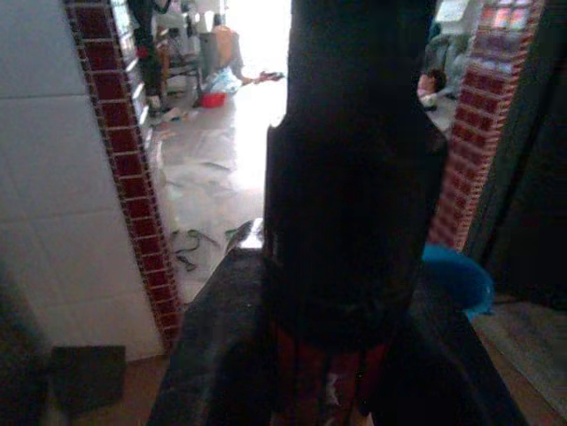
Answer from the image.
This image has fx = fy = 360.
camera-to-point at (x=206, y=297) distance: 6.4 centimeters
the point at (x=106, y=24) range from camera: 58.1 centimeters
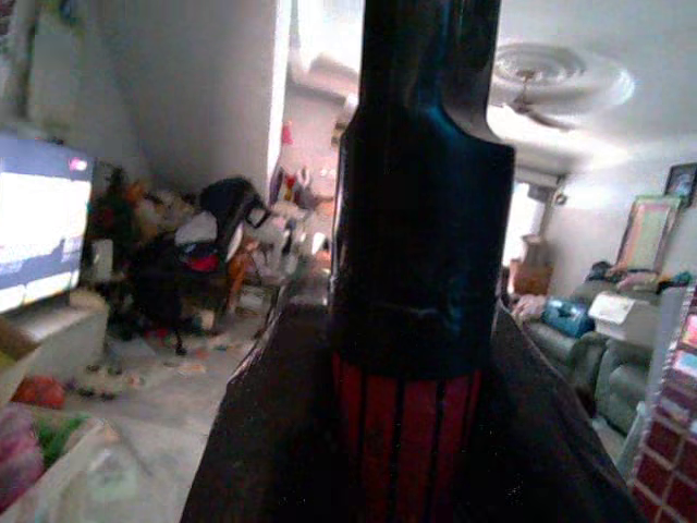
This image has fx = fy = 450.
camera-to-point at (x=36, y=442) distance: 79.2 centimeters
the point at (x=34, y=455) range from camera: 77.5 centimeters
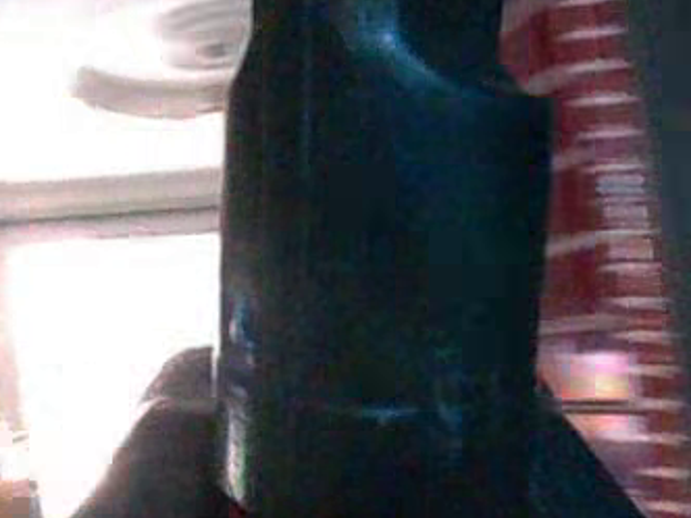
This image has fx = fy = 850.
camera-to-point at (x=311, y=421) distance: 5.6 centimeters
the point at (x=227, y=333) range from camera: 5.9 centimeters
